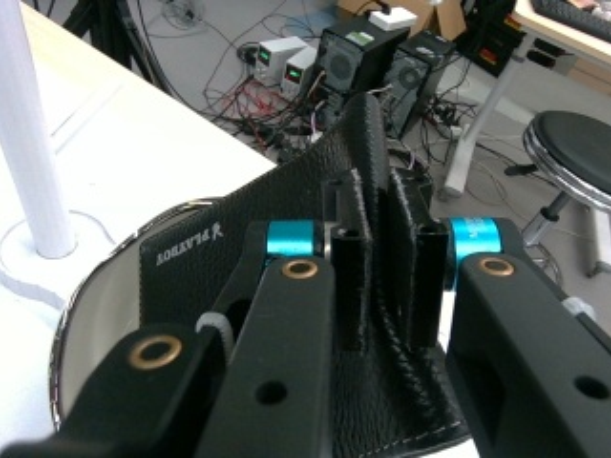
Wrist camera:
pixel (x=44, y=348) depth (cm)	22.8
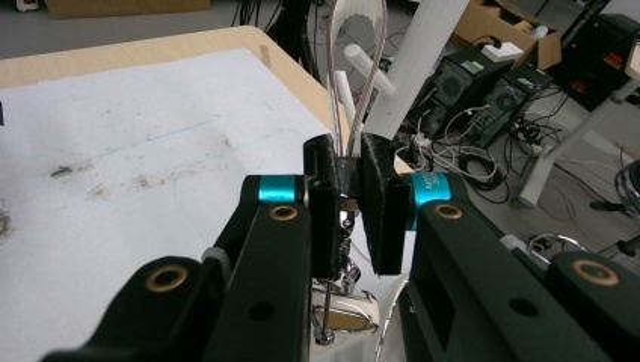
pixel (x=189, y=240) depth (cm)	29.6
